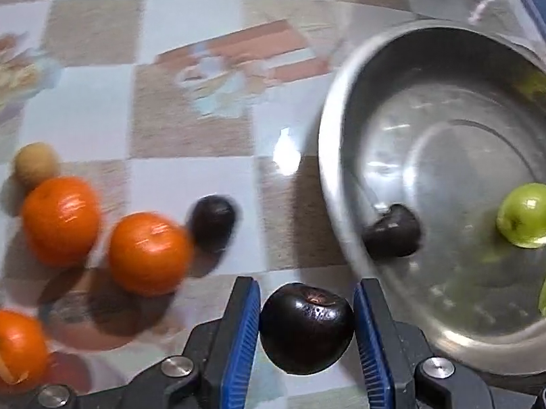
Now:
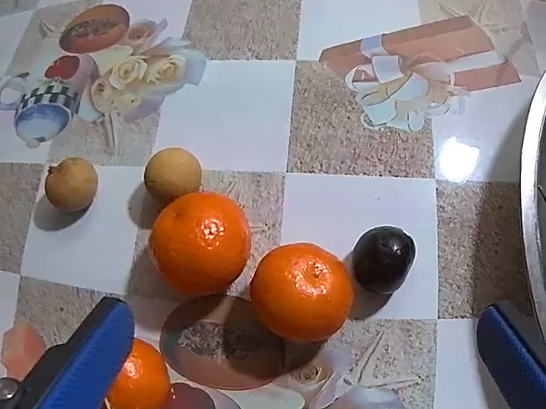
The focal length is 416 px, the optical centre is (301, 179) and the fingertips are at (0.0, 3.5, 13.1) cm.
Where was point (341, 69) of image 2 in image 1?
[174, 69]
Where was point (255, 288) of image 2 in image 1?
[110, 254]
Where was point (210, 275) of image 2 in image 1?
[72, 245]
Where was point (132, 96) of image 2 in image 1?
out of view
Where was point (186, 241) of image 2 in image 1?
[49, 216]
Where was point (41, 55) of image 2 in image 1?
out of view
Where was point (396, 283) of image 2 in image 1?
[227, 241]
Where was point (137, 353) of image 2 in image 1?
[18, 320]
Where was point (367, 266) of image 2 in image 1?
[200, 227]
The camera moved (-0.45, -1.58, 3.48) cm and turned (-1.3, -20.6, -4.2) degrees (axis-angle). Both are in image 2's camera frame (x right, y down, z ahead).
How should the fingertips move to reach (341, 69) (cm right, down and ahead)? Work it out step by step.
Match in image 1: (174, 69)
Lens distortion: small
Without the rotation = (174, 69) rotated by (1.3, 20.6, 4.2) degrees = (335, 60)
Shift in y = 60 - 69 = -9 px, too small to triangulate
Depth by eye ≈ 20.3 cm
Right of the camera ≈ 2.0 cm
Down from the camera ≈ -5.6 cm
From the fingertips = (right, down, depth) - fingertips = (2.0, -5.6, 20.3) - (0.0, 3.5, 13.1) = (2.0, -9.1, 7.2) cm
Between the fingers? no
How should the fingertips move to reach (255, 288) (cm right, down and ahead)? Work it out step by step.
Match in image 1: (110, 254)
Lens distortion: noticeable, but triangulation still works here
Without the rotation = (110, 254) rotated by (1.3, 20.6, 4.2) degrees = (268, 230)
Shift in y = 230 - 288 = -58 px
Pixels from centre = 230 - 179 = 51 px
Depth = (focal length × move down - pixels from centre × move ahead) / shift = (416 × (-1.58) - 51 × 3.48) / (-58) = (-657.28 - 177.48) / (-58) = -834.76 / (-58) = 14.4 cm
Right of the camera ≈ -1.7 cm
Down from the camera ≈ 3.9 cm
From the fingertips = (right, down, depth) - fingertips = (-1.7, 3.9, 14.4) - (0.0, 3.5, 13.1) = (-1.7, 0.4, 1.3) cm
Between the fingers? maybe
